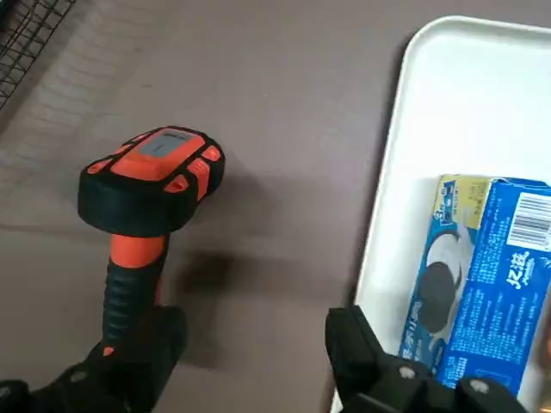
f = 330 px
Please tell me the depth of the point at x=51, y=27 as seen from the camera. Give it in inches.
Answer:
Relative to the camera, the point at x=51, y=27 sits at a depth of 10.4in.
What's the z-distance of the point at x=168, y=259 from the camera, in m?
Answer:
Seen from the camera, the point at x=168, y=259 lies at a depth of 0.282m.
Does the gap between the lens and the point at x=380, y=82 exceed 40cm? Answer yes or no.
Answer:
No
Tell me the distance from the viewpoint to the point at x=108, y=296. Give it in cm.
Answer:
The z-distance from the camera to the point at x=108, y=296 is 21.7cm.
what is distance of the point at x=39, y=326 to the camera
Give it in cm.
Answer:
The estimated depth of the point at x=39, y=326 from the camera is 29.8cm.
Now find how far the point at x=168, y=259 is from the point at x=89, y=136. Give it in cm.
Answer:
From the point at x=89, y=136 to the point at x=168, y=259 it is 12.1cm.
